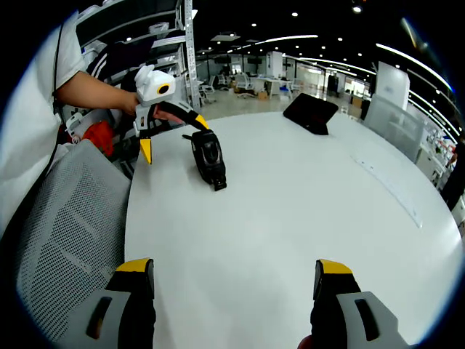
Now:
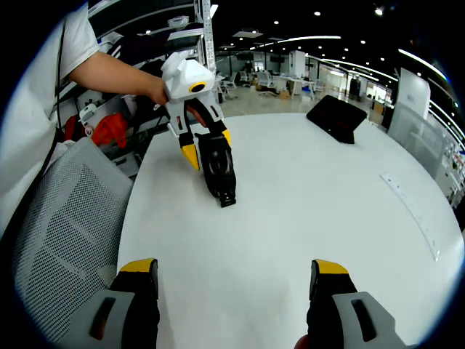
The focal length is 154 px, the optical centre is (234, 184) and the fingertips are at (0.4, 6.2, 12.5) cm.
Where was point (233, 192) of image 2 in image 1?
[224, 177]
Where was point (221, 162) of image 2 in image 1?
[213, 152]
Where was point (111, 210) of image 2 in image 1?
[113, 206]
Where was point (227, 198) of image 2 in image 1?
[219, 182]
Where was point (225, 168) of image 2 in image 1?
[216, 157]
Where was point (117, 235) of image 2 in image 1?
[120, 230]
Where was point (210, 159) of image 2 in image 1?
[203, 150]
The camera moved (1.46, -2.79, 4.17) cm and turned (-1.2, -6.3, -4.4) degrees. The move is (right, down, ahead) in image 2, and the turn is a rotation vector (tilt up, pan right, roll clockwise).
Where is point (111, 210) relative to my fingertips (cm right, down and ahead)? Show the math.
In image 1: (113, 206)
Lens distortion: too large to triangulate
Depth ≈ 21.5 cm
Right of the camera ≈ -22.7 cm
Down from the camera ≈ 4.8 cm
Offset = (right, down, depth) - fingertips = (-22.7, 4.8, 21.5) - (0.4, 6.2, 12.5) = (-23.1, -1.4, 9.0) cm
Between the fingers? no
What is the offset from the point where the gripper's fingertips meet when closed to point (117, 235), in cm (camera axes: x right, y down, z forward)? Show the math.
In image 1: (120, 230)
Lens distortion: too large to triangulate
Depth ≈ 20.6 cm
Right of the camera ≈ -21.0 cm
Down from the camera ≈ 9.2 cm
Offset = (right, down, depth) - fingertips = (-21.0, 9.2, 20.6) - (0.4, 6.2, 12.5) = (-21.4, 3.0, 8.1) cm
Between the fingers? no
